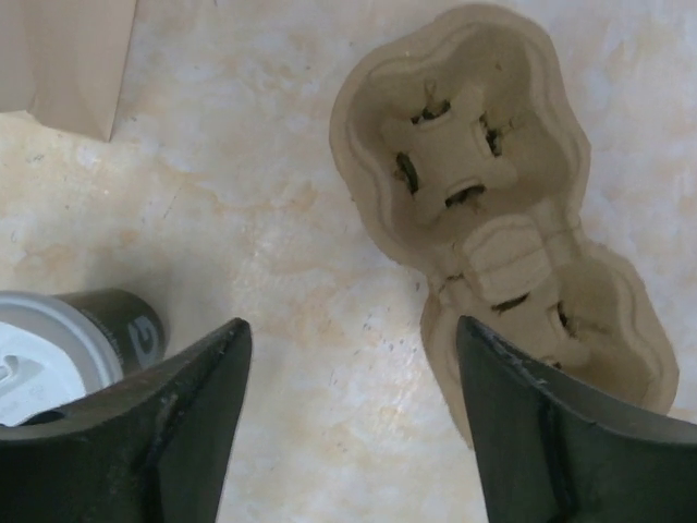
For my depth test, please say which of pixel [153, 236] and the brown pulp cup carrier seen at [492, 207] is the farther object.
I think pixel [153, 236].
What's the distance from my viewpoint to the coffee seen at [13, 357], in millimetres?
Estimated at 202 mm.
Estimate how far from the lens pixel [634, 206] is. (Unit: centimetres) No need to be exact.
Somewhere near 28 cm.
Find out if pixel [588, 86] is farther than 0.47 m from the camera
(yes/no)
no
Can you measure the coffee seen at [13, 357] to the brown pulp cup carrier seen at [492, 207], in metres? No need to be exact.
About 0.22 m, straight-line.
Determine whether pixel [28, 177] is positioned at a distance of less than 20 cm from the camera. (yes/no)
no
